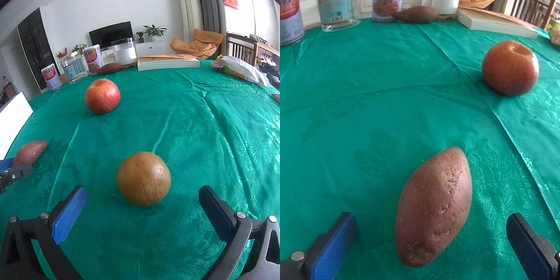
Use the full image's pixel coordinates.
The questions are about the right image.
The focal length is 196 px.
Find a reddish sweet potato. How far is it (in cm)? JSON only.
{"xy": [434, 206], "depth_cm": 9.1}
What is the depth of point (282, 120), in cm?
15.5
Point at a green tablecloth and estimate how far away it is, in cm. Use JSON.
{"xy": [338, 140], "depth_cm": 14.9}
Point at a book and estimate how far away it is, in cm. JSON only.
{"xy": [500, 23], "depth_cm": 34.0}
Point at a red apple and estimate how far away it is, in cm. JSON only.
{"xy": [510, 67], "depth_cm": 17.5}
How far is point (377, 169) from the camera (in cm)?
13.9
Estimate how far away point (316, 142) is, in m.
0.145
